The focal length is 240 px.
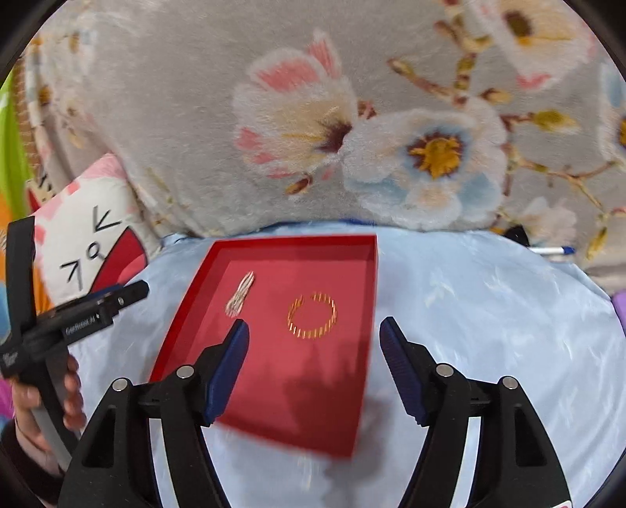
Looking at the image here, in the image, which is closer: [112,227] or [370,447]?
[370,447]

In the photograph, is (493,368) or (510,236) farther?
(510,236)

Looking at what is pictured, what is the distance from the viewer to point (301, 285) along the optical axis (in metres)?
0.318

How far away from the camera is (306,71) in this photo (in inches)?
7.62

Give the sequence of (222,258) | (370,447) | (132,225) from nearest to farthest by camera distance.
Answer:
(370,447) → (222,258) → (132,225)

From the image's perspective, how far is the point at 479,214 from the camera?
28.4 cm

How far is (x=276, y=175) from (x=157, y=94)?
233mm

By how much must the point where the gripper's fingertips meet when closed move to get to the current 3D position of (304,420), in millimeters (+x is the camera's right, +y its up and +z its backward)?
(-11, -123, -78)

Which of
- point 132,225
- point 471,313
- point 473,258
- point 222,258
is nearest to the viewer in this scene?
point 471,313

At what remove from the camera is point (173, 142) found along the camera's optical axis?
0.306 m

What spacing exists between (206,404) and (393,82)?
27.6cm

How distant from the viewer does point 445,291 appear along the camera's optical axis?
0.256 metres

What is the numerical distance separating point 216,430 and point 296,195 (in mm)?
338

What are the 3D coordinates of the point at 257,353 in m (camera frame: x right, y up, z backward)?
(-0.068, -0.108, -0.268)

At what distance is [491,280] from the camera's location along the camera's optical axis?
0.793ft

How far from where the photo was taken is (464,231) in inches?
12.40

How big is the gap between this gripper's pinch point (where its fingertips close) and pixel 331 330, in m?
0.145

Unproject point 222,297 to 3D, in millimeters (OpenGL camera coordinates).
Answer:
(-136, -52, -337)

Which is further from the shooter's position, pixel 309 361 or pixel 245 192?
pixel 245 192

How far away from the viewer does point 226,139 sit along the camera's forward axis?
0.955ft

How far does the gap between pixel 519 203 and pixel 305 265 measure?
324mm

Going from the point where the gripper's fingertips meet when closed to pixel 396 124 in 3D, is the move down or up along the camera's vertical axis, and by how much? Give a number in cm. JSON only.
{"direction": "up", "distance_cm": 18.7}

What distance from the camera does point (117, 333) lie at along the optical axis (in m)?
0.337

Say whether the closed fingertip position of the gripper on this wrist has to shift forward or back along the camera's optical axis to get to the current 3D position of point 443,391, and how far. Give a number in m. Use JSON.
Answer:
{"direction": "back", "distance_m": 0.066}

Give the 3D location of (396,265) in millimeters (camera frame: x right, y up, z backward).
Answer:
(105, -4, -298)

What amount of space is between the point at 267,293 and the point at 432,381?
10.77 inches

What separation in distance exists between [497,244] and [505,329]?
13.5 cm
